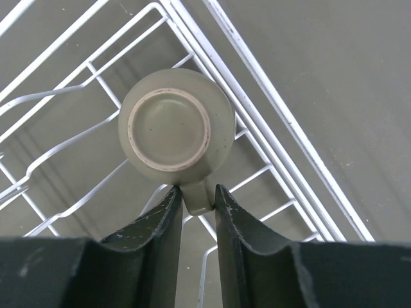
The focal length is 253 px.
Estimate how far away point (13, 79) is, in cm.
20.9
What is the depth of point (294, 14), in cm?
17.3
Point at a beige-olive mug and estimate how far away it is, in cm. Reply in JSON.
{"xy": [176, 125], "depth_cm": 11.6}
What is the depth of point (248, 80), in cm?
18.4
